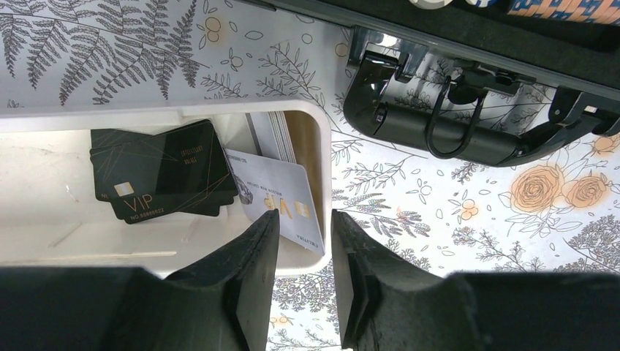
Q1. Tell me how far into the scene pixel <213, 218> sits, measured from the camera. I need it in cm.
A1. About 22.9 cm from the camera.

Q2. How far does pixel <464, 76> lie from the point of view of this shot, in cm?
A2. Somewhere near 17.1 cm.

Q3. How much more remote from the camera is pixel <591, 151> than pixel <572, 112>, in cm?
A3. It's 6.1 cm farther away.

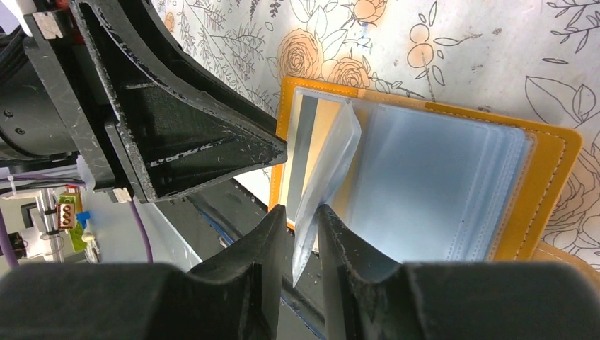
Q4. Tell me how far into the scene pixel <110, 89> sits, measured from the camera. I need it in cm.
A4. About 13.2 cm from the camera.

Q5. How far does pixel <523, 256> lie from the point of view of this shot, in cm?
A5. Somewhere near 12.8 cm.

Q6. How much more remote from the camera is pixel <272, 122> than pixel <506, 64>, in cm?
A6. It's 8.4 cm farther away.

